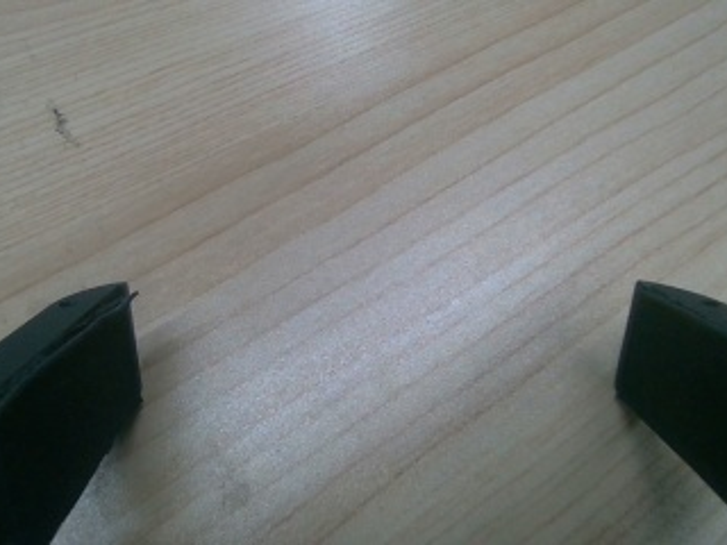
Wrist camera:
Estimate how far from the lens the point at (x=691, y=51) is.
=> About 145 millimetres from the camera.
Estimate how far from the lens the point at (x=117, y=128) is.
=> About 122 millimetres from the camera.
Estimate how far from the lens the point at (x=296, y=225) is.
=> About 112 millimetres from the camera.
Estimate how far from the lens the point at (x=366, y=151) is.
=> About 123 millimetres from the camera.
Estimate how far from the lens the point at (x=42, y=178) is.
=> About 114 millimetres from the camera.
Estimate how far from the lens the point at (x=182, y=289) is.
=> About 104 millimetres from the camera.
